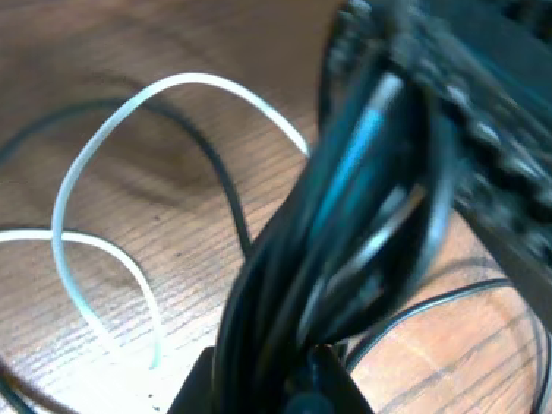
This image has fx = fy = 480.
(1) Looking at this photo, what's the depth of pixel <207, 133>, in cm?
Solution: 23.3
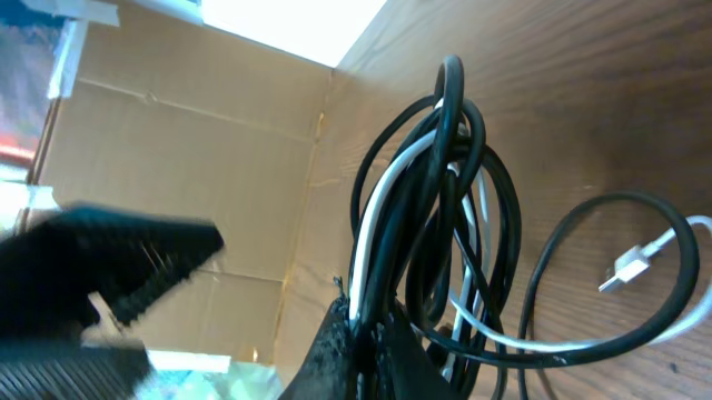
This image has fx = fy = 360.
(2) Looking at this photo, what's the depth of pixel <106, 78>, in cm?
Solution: 81.7
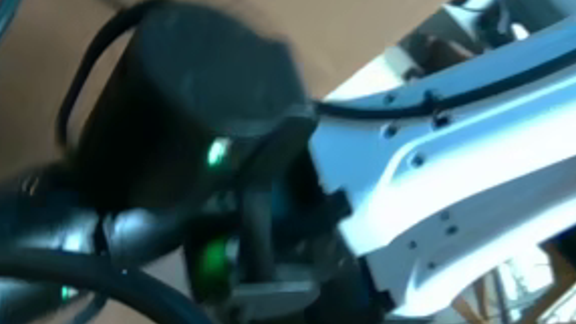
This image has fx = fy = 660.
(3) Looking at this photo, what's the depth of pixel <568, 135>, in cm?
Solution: 28.6
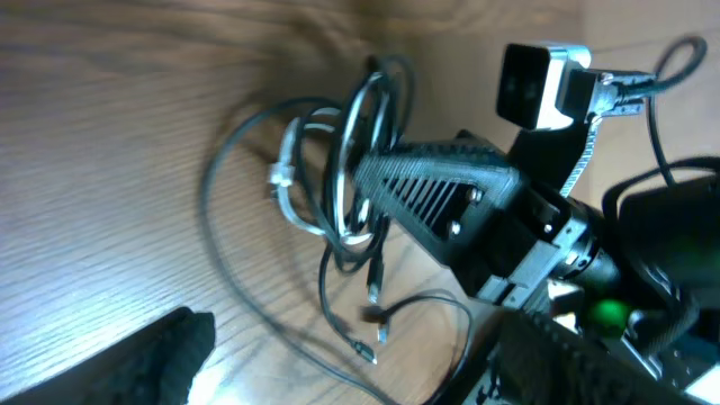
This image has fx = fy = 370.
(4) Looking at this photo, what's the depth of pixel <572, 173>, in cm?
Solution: 18.7
